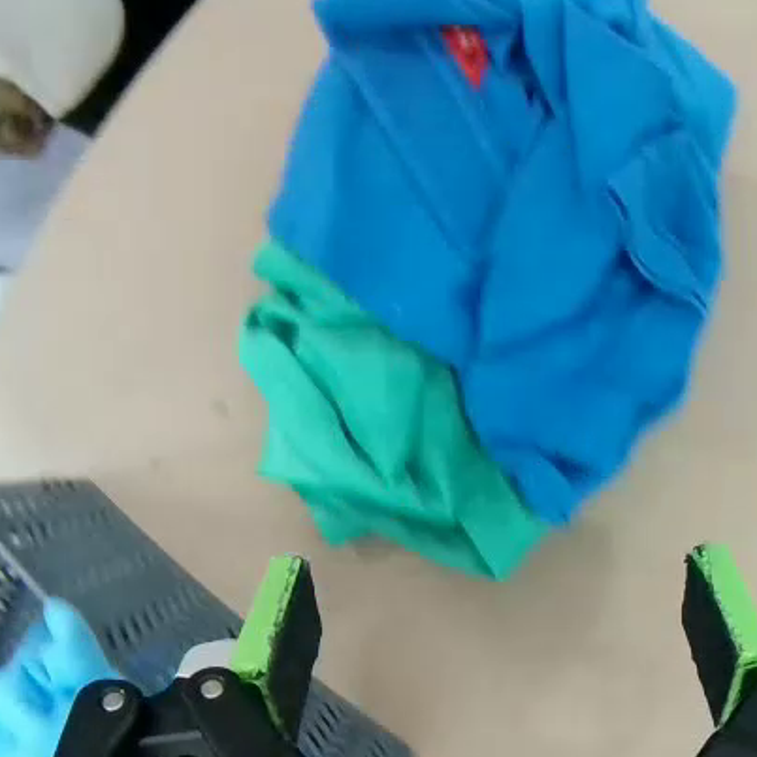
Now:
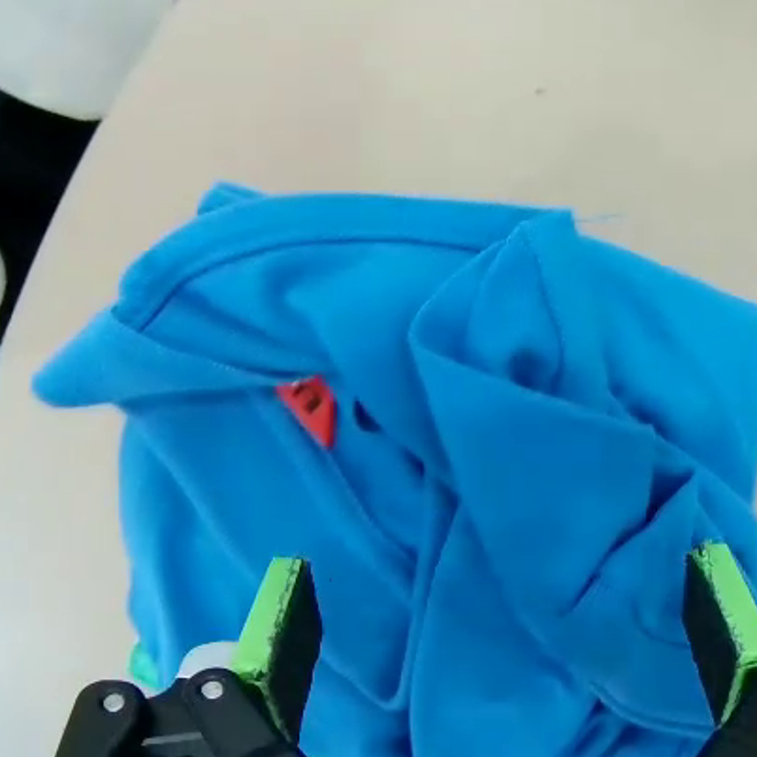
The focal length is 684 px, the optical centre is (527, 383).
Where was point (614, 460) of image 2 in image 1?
[648, 91]
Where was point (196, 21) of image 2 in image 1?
out of view
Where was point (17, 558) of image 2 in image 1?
[127, 218]
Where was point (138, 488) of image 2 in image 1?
[329, 101]
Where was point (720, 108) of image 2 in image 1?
out of view
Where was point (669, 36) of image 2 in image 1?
out of view
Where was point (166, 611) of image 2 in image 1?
[329, 175]
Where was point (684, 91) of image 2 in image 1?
out of view
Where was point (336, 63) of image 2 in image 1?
out of view
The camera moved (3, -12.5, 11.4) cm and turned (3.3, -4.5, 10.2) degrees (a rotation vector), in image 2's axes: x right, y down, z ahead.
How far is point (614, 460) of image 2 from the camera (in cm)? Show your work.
In image 1: (648, 91)
Lens distortion: too large to triangulate
Depth by eye ~ 14.0 cm
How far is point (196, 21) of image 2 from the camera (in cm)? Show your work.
In image 1: out of view, so can't triangulate
Depth by eye ~ 27.2 cm
